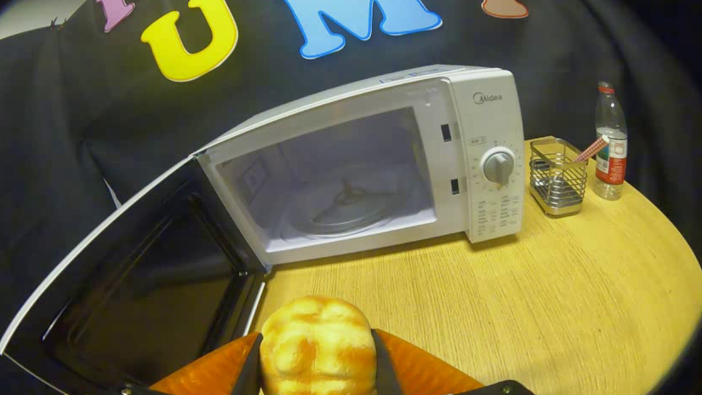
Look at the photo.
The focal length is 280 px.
Question: Now determine: the microwave at (379,164) or the point at (95,305), which is farther from the camera?
Answer: the microwave at (379,164)

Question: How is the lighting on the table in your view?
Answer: Fairly bright and even

Question: How far away from the viewer does the point at (369,340) sit? Round it.
Answer: 11 centimeters

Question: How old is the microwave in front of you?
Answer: I can't tell the microwave's age from a photo.

Question: The point at (490,84) is how far from the camera? Round it.
Answer: 23 centimeters

Question: Is the bun at (317,369) farther from the camera than the spot at (532,292)? Write 1 for yes and 0 for no.
Answer: 0

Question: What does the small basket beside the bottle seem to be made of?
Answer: It seems to be made of metal wire.

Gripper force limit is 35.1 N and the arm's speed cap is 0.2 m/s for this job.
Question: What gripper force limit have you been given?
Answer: 35.1 N

